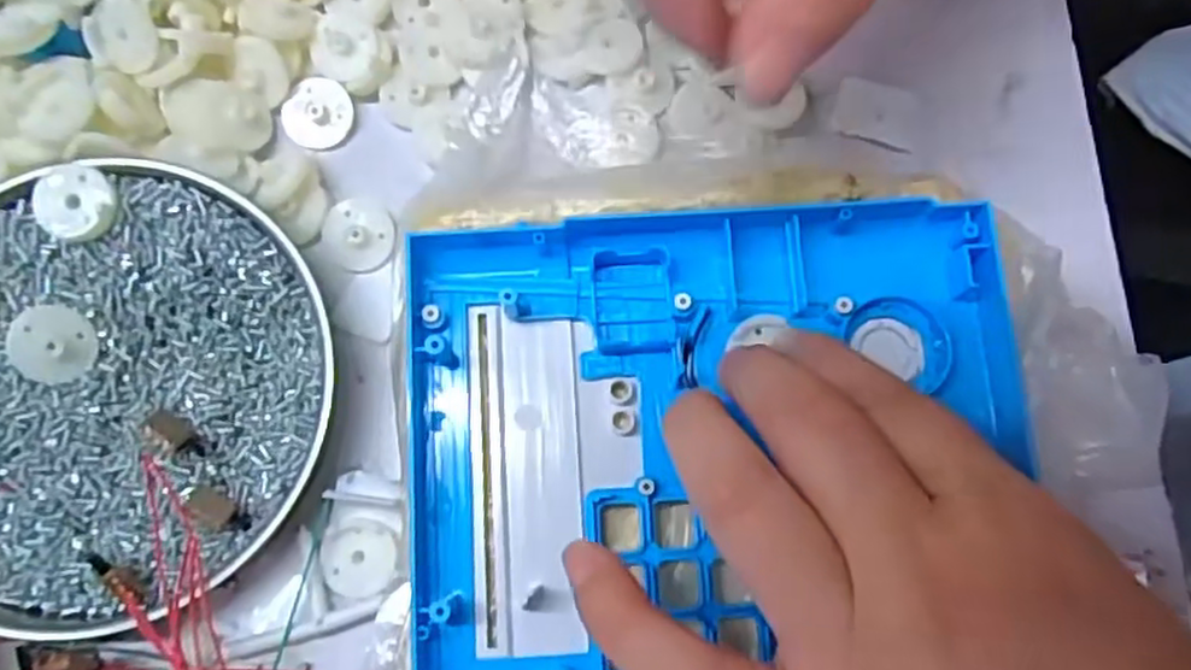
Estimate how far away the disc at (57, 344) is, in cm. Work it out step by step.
Edges: (5, 344), (98, 344)
Physical span ≈ 2.8 cm
Apparent span = 98 - 5 = 93 px
Focal length ≈ 830 px
Depth = focal length * physical span / apparent span = 830 * 2.8 / 93 = 25.0 cm
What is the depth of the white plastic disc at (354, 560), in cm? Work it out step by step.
Edges: (319, 560), (398, 560)
Physical span ≈ 2.3 cm
Apparent span = 398 - 319 = 79 px
Depth = focal length * physical span / apparent span = 830 * 2.3 / 79 = 24.2 cm
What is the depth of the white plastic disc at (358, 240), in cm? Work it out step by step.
Edges: (358, 197), (358, 273)
Physical span ≈ 2.5 cm
Apparent span = 273 - 197 = 76 px
Depth = focal length * physical span / apparent span = 830 * 2.5 / 76 = 27.3 cm
